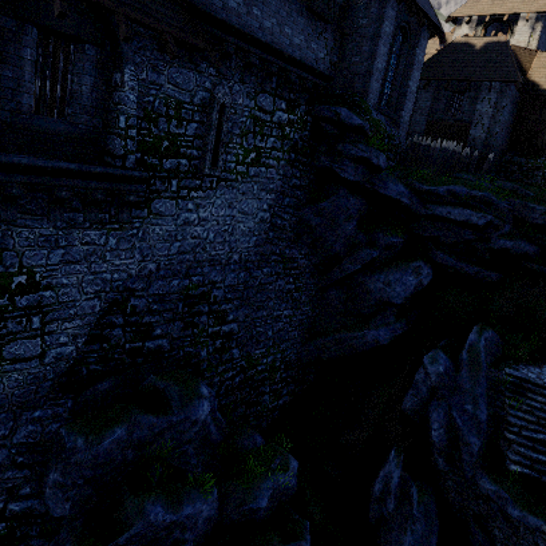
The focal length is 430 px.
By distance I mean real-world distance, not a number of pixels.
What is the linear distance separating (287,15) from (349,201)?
24.8ft

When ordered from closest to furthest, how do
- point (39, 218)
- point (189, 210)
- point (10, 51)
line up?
1. point (10, 51)
2. point (39, 218)
3. point (189, 210)

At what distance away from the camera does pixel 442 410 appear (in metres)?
15.9

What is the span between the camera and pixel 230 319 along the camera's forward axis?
49.6 ft

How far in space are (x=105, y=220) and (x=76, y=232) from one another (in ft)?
2.52

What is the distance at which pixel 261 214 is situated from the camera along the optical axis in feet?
51.2

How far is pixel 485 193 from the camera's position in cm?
1988

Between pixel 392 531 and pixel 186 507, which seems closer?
pixel 186 507

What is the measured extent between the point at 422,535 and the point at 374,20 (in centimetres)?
1928

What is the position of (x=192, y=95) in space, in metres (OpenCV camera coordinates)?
(-2.28, -5.01, 11.75)

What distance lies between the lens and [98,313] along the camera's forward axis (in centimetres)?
1170

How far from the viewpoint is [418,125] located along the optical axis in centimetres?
2783

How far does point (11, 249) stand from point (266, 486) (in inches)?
381

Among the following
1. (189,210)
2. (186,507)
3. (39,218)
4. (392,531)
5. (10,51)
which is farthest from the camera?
(392,531)

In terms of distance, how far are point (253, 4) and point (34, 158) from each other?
295 inches

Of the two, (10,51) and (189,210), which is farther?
(189,210)

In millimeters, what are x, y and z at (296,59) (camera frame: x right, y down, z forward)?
(777, -7161, 13871)

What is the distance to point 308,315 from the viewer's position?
1883 centimetres

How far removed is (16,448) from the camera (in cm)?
1052

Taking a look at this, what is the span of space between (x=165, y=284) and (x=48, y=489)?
5.67 metres

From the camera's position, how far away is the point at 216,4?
11.0m

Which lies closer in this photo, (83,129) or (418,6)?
(83,129)

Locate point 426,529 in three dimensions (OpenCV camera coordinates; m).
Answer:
(5.09, 8.45, 14.75)
